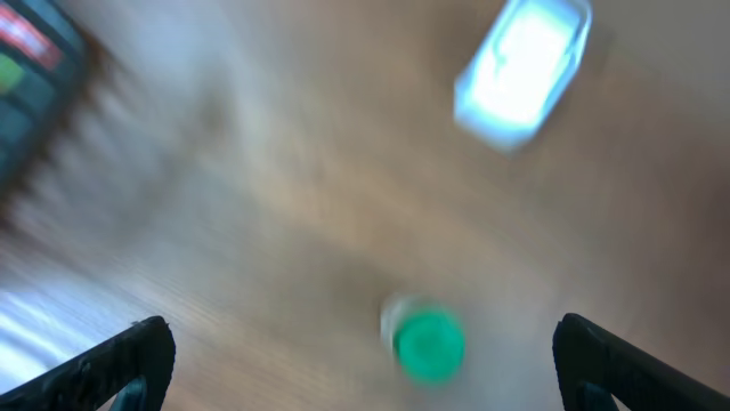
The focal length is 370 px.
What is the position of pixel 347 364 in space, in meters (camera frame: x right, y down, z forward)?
(-0.021, 0.179, 0.417)

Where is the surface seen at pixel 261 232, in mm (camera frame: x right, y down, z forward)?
(-118, 29, 417)

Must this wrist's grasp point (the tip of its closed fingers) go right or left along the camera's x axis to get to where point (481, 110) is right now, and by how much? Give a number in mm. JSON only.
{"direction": "right", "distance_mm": 131}

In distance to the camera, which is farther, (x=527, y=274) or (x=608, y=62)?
(x=608, y=62)

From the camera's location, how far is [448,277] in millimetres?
449

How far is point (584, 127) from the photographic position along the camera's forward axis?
0.504 m

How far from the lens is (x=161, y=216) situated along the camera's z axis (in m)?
0.400

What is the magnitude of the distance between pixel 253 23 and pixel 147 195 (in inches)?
9.25

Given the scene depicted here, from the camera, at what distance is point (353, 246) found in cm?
43.3

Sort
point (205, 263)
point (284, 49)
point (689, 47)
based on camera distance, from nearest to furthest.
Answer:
point (205, 263) → point (284, 49) → point (689, 47)

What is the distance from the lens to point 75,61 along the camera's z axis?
0.373 m

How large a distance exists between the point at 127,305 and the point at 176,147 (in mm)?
175

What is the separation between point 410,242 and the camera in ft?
1.461

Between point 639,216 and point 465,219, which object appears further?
point 639,216

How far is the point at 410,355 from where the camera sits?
394 mm

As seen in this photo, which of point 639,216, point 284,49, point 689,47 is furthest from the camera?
point 689,47

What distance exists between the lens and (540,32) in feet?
1.322

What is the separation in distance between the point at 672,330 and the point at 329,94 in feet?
1.816

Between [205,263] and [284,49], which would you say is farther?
[284,49]

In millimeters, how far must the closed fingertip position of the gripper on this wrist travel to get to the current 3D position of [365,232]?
342

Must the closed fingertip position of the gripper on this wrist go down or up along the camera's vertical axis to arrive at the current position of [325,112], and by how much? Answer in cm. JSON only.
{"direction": "up", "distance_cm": 14.6}

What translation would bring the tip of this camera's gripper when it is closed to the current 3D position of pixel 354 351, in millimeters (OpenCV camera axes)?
(-13, 131, 325)

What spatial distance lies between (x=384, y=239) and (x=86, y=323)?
0.327m

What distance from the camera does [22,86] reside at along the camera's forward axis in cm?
32.1

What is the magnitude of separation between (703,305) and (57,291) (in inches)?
31.41

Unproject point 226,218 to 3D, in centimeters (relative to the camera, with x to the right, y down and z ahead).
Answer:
(-15.6, 1.3, 41.2)

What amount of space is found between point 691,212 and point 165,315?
69.8 cm
